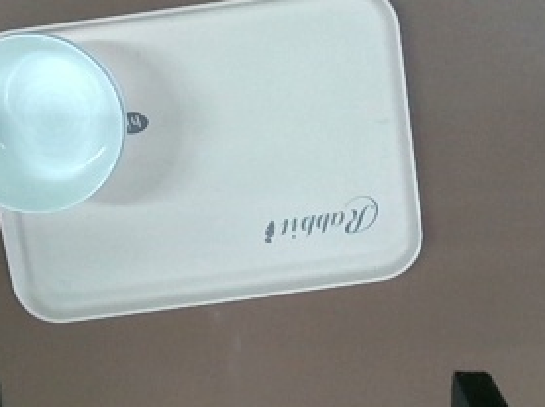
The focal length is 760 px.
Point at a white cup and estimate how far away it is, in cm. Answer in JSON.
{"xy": [36, 122], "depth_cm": 53.8}
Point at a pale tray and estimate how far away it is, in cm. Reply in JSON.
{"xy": [255, 143], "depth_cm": 55.9}
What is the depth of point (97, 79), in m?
0.515
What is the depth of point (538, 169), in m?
0.566
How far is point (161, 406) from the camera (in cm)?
58.8
